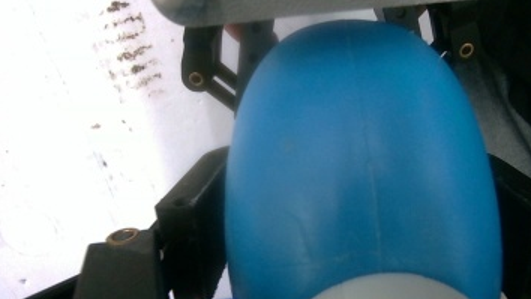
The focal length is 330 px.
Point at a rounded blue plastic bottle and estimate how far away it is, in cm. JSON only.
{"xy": [362, 197], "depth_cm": 6.0}
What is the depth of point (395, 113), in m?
0.06
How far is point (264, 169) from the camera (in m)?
0.06
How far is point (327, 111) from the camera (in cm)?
6.4
